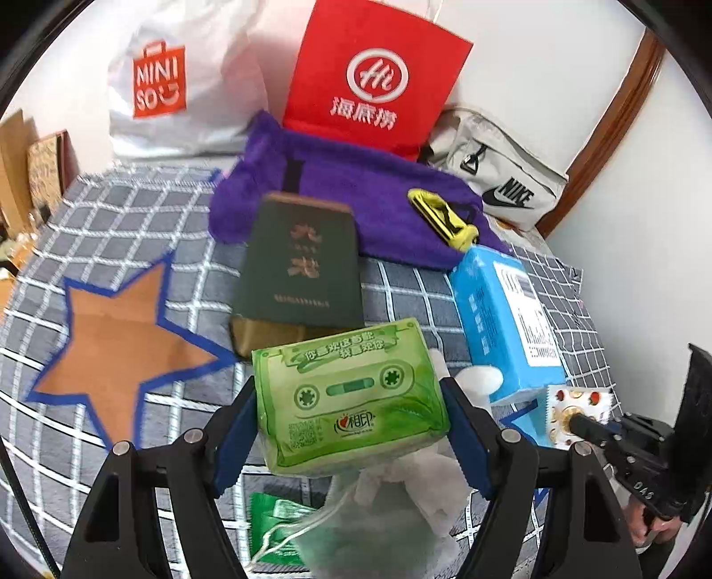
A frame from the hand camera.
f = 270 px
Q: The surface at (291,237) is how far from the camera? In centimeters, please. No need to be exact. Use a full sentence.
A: From where the picture was taken, the surface at (291,237) is about 18 cm away.
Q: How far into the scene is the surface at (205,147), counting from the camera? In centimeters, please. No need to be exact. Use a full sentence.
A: Seen from the camera, the surface at (205,147) lies at a depth of 28 cm.
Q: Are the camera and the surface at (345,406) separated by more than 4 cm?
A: Yes.
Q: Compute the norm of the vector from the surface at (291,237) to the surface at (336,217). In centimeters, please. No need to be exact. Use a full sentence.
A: Taking depth into account, the surface at (291,237) and the surface at (336,217) are 5 cm apart.
